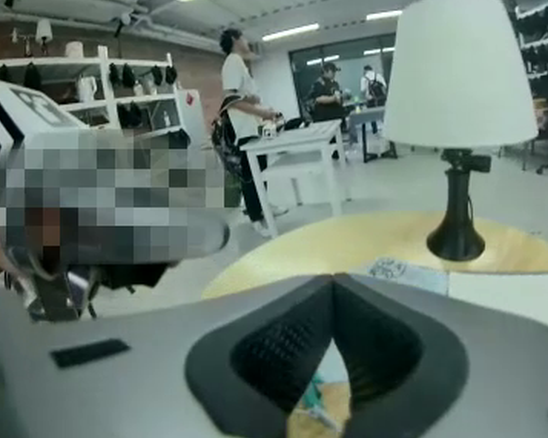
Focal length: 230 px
The distance between the camera and point (220,9) comes out to 3.06 meters.
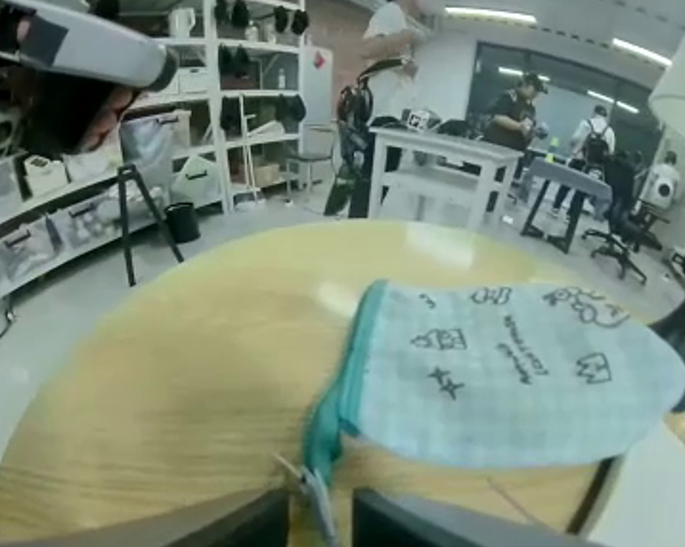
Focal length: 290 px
The distance between the camera and point (456,197) comes out to 1.31 meters.
